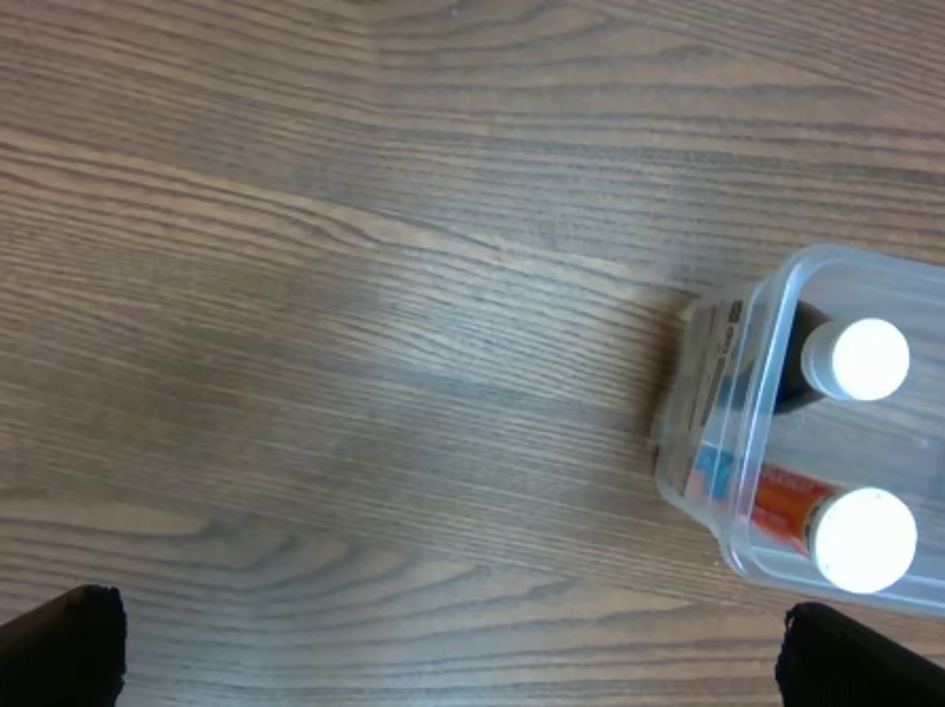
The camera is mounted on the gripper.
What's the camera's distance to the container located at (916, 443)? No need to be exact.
37 cm
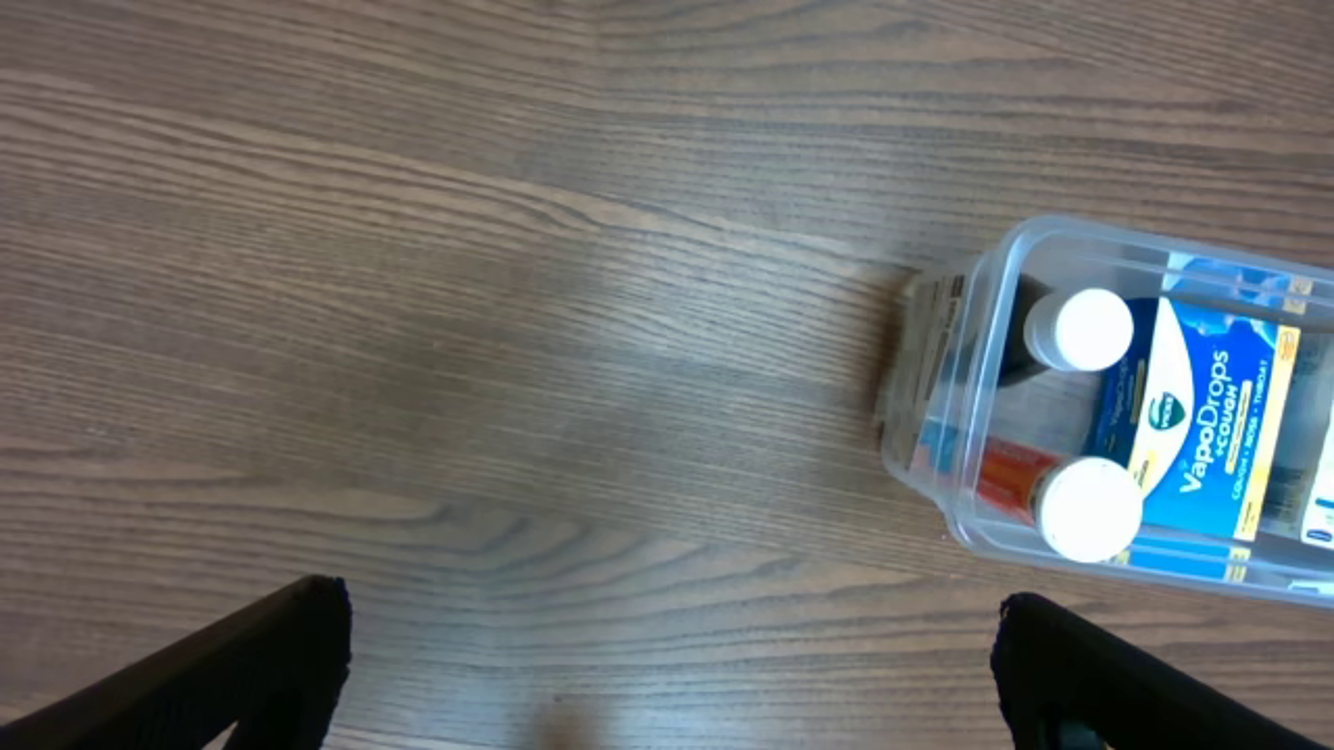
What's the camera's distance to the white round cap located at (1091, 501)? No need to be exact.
22 cm
